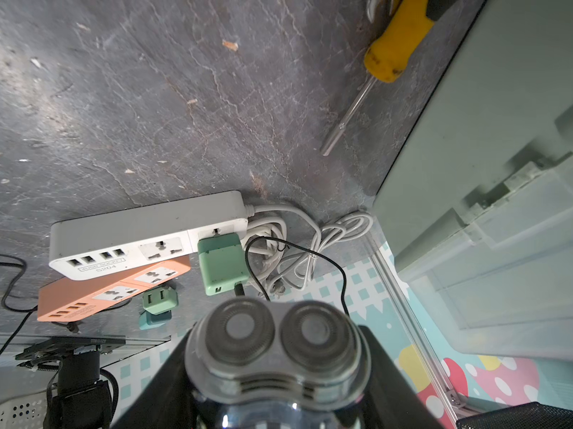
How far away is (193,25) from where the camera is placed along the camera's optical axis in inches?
4.48

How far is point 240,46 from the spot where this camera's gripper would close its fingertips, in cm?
14.2

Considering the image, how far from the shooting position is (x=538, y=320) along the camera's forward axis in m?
0.210

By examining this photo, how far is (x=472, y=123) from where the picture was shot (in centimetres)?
18.0

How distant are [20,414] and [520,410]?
3.685 feet

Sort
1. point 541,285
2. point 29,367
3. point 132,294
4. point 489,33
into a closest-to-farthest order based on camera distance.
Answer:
point 489,33 < point 541,285 < point 132,294 < point 29,367

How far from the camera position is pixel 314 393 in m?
0.057

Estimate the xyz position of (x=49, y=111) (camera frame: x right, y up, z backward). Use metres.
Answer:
(-0.126, 0.051, -0.120)

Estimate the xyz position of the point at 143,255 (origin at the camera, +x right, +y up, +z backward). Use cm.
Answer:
(-13.1, -3.5, -21.4)

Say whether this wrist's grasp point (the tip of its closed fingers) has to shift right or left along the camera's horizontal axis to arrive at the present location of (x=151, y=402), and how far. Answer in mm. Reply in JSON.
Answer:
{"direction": "left", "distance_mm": 26}

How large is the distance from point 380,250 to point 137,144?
2.742 ft

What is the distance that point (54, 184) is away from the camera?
6.14 inches

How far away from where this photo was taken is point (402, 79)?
0.198m

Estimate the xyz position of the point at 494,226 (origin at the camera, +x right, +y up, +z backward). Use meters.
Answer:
(0.153, -0.008, -0.184)

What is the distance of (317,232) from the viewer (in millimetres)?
393

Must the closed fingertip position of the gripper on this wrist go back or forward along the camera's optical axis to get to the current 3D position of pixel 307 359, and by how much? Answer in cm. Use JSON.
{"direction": "back", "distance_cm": 3.6}

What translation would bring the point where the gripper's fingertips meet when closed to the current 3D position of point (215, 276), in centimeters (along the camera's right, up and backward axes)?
(-6.0, -0.4, -11.9)

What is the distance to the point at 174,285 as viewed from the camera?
38.8cm

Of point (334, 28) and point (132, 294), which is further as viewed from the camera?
point (132, 294)

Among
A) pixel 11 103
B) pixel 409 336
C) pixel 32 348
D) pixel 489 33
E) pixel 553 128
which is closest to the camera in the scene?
pixel 11 103

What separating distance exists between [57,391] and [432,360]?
0.899 meters

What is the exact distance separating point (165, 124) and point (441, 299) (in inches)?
13.57

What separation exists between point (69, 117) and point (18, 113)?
2.1cm

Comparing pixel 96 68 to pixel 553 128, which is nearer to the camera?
pixel 96 68

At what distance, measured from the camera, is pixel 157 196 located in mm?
203

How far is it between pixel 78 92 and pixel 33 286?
24.3 centimetres

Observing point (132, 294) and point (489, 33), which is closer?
point (489, 33)
